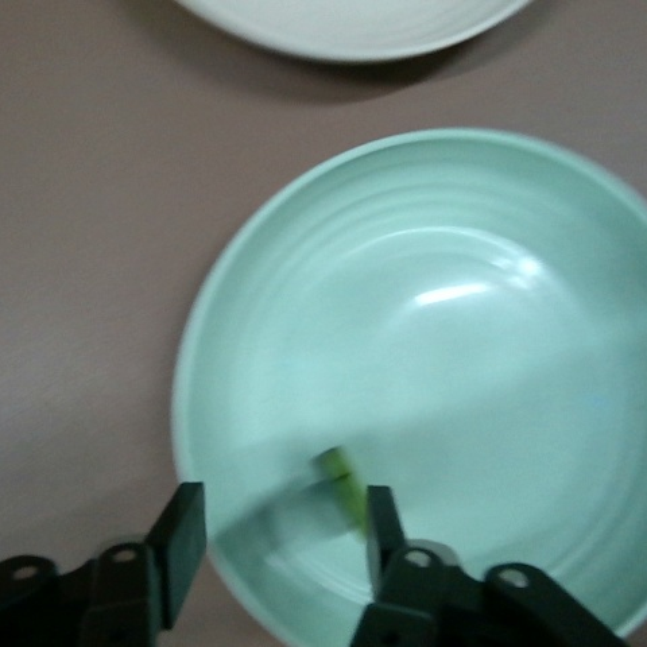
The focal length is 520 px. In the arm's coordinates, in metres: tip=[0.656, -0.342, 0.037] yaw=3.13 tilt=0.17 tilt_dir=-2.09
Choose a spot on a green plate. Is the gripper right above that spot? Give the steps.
Green plate: pixel (488, 339)
Where the gripper would land: (282, 499)
Gap right in the image ≈ 0.083 m
Gap up in the image ≈ 0.060 m
Image right, in the arm's axes = (cos(yaw), sin(yaw)) = (cos(3.13), sin(3.13)) = (-1.000, 0.012)
Image up, in the arm's axes = (-sin(yaw), cos(yaw)) = (-0.012, -1.000)
Move = gap right × image right + gap up × image up = 0.083 × (-1.000, 0.012) + 0.060 × (-0.012, -1.000) = (-0.084, -0.059) m
Target = tip + move = (0.656, -0.342) + (-0.084, -0.059) = (0.572, -0.401) m
Length of the move = √((-0.084)² + (-0.059)²) = 0.103 m
Lined up (within 0.02 m)? 0.103 ≥ 0.02, so no
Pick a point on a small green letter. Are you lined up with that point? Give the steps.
Small green letter: pixel (343, 483)
Where the gripper would land: (282, 499)
Gap right in the image ≈ 0.023 m
Gap up in the image ≈ 0.006 m
Image right, in the arm's axes = (cos(yaw), sin(yaw)) = (cos(3.13), sin(3.13)) = (-1.000, 0.012)
Image up, in the arm's axes = (-sin(yaw), cos(yaw)) = (-0.012, -1.000)
Move = gap right × image right + gap up × image up = 0.023 × (-1.000, 0.012) + 0.006 × (-0.012, -1.000) = (-0.023, -0.006) m
Target = tip + move = (0.656, -0.342) + (-0.023, -0.006) = (0.633, -0.348) m
Length of the move = √((-0.023)² + (-0.006)²) = 0.024 m
Lined up (within 0.02 m)? 0.024 ≥ 0.02, so no
